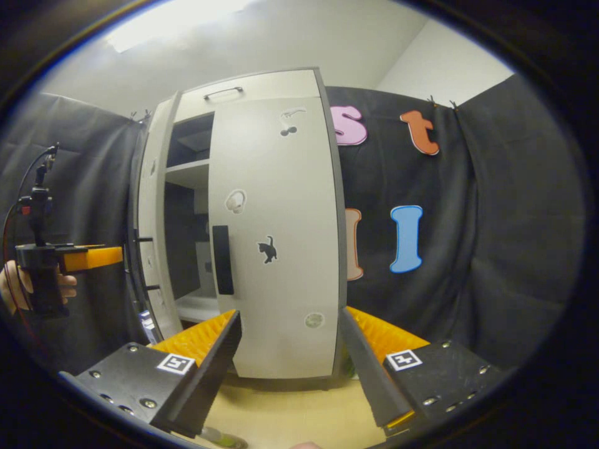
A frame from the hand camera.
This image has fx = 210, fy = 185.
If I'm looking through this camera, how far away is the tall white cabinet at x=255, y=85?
41.7cm
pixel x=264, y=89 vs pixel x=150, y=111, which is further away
pixel x=150, y=111
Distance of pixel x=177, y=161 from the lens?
56.1cm
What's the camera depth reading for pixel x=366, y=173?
75.7cm
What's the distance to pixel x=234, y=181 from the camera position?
39.7cm
